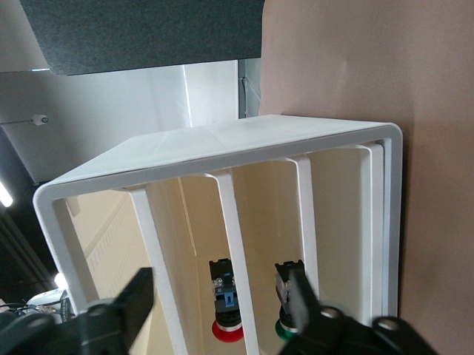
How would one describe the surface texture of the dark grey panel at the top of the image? Finely speckled and felt-like
Along the approach vector, what's the offset from the TCP to the button at pixel (226, 303) in m? Just the number. 0.107
up or down in the picture so the gripper points at the button at pixel (226, 303) down
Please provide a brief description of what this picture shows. The picture, which appears to be rotated sideways, shows a white frame with several dividing bars and a beige interior containing one red-ended and one green-ended component, with black gripper parts visible along the lower edge.
